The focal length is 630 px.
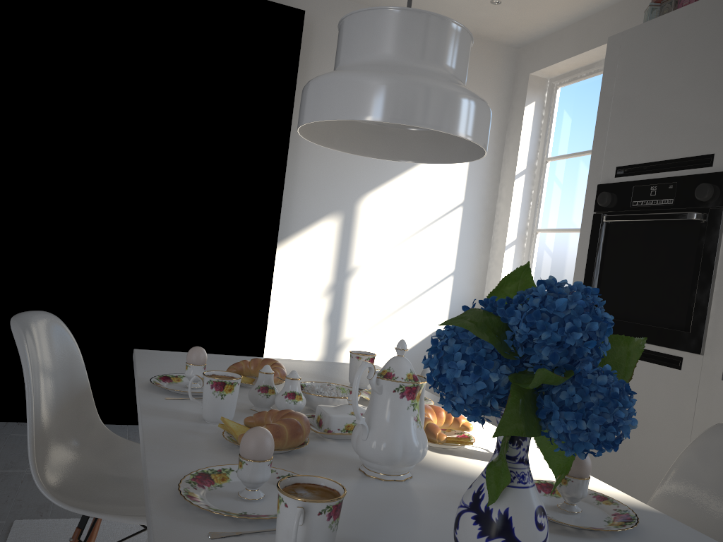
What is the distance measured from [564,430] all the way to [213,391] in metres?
0.75

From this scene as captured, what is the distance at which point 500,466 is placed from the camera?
0.69m

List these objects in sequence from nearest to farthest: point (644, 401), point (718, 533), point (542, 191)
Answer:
1. point (718, 533)
2. point (644, 401)
3. point (542, 191)

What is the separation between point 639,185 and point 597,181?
0.82 ft

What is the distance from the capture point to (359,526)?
2.73ft

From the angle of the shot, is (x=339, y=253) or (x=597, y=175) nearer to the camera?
(x=597, y=175)

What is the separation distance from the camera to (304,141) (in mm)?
3744

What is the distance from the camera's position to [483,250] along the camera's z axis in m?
4.25

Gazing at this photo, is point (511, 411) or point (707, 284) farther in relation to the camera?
point (707, 284)

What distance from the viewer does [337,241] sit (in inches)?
152

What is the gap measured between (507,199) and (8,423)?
3.17 meters

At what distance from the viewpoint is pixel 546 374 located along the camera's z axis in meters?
0.61

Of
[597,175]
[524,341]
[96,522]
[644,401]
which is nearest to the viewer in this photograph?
[524,341]

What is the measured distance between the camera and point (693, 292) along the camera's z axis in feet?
7.00

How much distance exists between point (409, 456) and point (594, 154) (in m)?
2.07

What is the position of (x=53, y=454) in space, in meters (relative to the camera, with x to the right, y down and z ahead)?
(-0.72, 0.37, 1.46)

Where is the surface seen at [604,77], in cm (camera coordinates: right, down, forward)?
(103, -92, 265)

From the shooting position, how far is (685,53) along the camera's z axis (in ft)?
7.43

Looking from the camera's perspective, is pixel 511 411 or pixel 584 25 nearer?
pixel 511 411

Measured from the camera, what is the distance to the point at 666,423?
218 cm

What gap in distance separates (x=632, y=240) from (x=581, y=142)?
159 centimetres

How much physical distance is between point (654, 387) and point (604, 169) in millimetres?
923

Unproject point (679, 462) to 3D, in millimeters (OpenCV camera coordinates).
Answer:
(641, 337, 1262)
